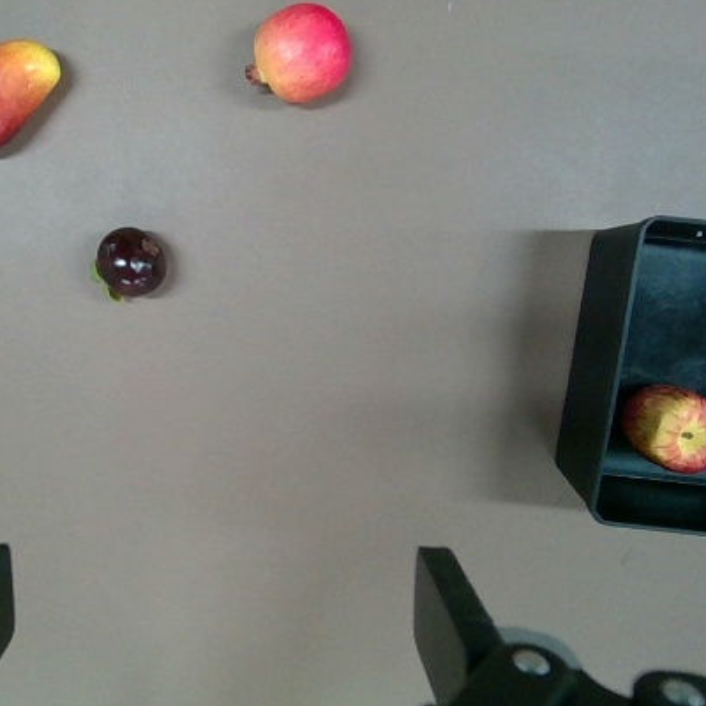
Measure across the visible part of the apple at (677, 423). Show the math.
Actual span ≈ 6.6 cm
Edges: (661, 464), (691, 391)
Apparent span = √((691 − 661)² + (464 − 391)²) = 79 px
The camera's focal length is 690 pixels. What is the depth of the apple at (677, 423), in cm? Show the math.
Depth = focal length × actual span / apparent span = 690 × 6.6 / 79 = 57.6 cm
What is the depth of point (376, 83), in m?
0.59
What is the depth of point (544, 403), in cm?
62.8
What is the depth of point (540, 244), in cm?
60.8
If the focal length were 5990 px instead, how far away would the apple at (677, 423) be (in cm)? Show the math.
Depth = focal length × actual span / apparent span = 5990 × 6.6 / 79 = 500.4 cm
